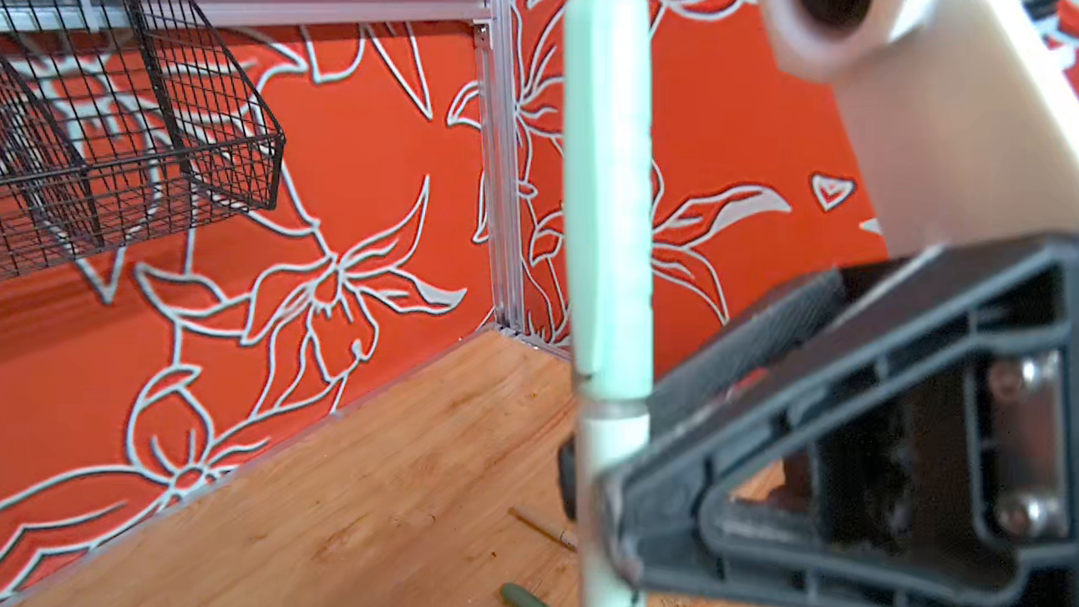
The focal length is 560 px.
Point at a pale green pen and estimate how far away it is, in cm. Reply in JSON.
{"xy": [605, 19], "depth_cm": 7.2}
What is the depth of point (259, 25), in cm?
50.0
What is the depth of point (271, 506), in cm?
54.3
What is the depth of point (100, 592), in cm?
46.2
